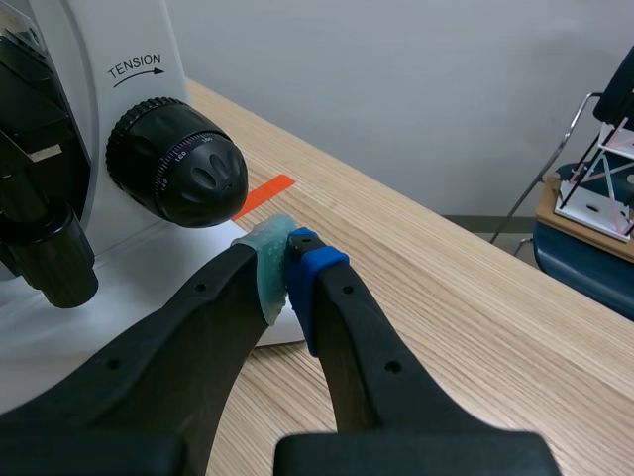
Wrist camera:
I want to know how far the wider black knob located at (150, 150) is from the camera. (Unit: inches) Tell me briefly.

Maybe 6.9 inches.

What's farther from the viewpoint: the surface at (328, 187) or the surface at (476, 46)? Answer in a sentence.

It would be the surface at (476, 46).

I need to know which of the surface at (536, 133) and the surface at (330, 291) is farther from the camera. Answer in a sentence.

The more distant is the surface at (536, 133).

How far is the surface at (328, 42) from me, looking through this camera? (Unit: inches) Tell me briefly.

37.2 inches, roughly.

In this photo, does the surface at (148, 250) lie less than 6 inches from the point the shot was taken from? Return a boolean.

False

